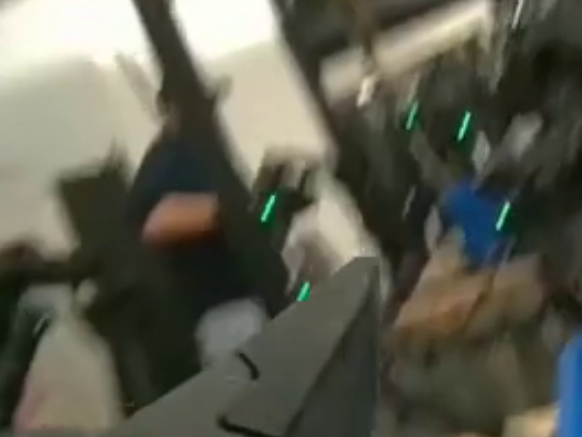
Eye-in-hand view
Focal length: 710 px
is the camera less than 330 centimetres away from the spot at pixel (409, 277)
=> Yes.
I need to know which is nearer the camera, the spot at pixel (271, 378) or the spot at pixel (95, 273).
=> The spot at pixel (271, 378).
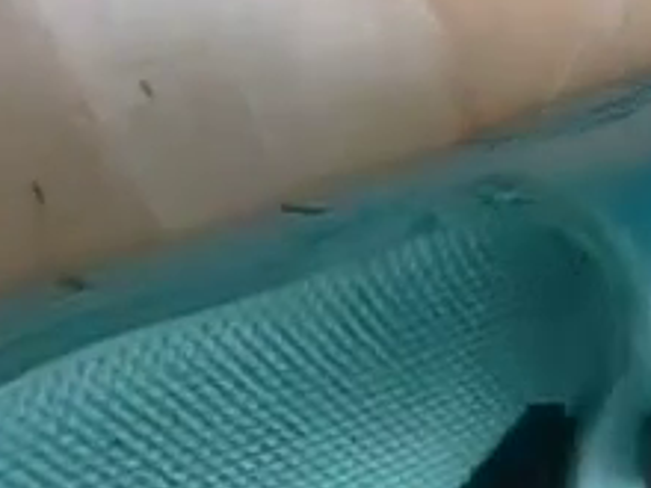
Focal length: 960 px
is the camera less than 20 centimetres away from the spot at pixel (469, 406)
=> Yes.
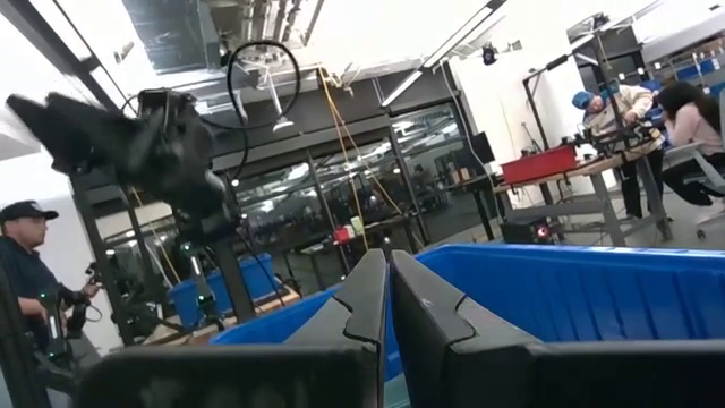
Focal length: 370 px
is the camera less than 100 centimetres away from the spot at pixel (211, 223)
=> Yes.
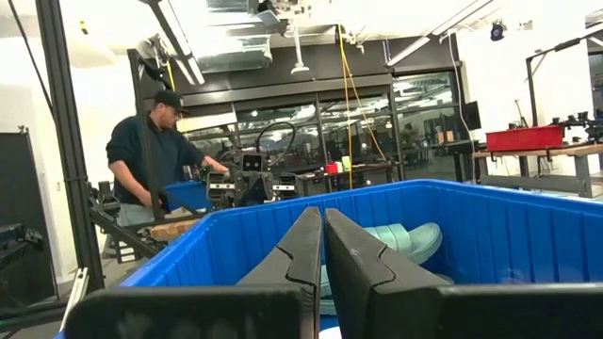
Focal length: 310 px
is the camera less than 20 centimetres away from the spot at pixel (570, 219)
=> No.
